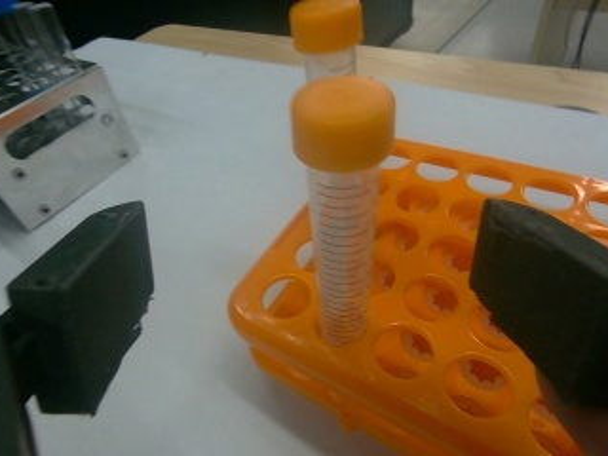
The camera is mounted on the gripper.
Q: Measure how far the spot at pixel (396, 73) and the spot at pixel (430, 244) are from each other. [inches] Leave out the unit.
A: 11.4
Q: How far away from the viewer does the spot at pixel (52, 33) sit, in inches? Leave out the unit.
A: 10.2
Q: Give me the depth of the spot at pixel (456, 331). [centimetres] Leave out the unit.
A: 13.3
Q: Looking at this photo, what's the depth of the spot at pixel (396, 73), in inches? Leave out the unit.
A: 15.8
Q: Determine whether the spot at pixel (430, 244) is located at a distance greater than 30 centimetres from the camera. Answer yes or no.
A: no
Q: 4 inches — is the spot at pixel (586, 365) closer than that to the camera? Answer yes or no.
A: yes
